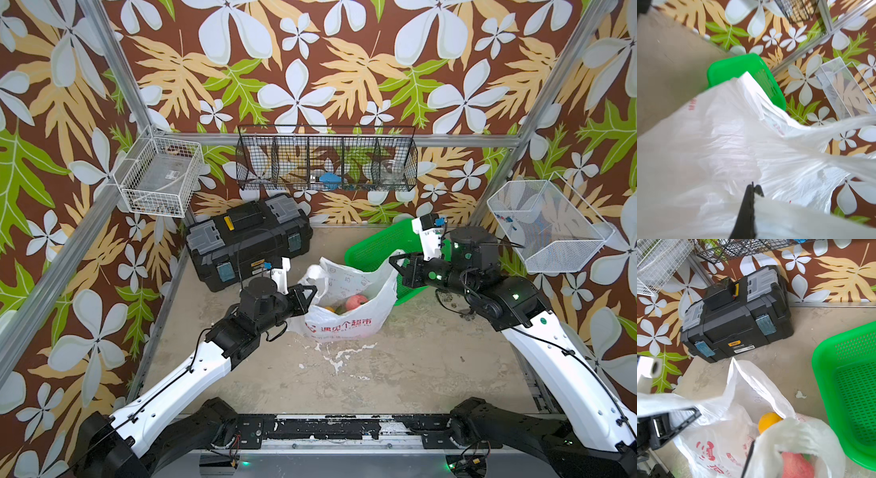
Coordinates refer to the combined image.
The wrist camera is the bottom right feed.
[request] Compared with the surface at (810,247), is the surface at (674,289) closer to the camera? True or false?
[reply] False.
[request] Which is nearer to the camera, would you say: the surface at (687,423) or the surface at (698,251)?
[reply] The surface at (687,423).
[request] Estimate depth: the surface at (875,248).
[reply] 15.9 inches.
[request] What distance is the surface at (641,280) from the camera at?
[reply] 18.7 inches.
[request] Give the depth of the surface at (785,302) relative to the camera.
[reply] 19.0 inches.
